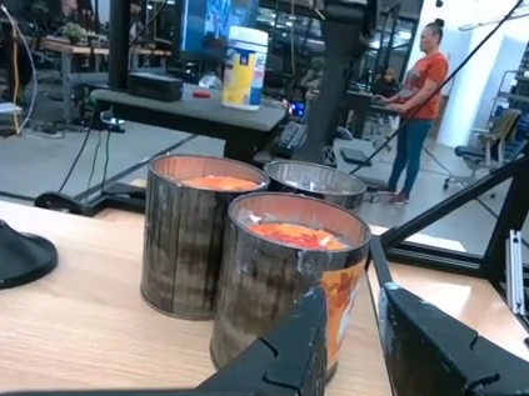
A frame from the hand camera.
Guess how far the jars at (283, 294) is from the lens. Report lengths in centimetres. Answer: 18 cm.
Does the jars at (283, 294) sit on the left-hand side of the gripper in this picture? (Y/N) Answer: Y.
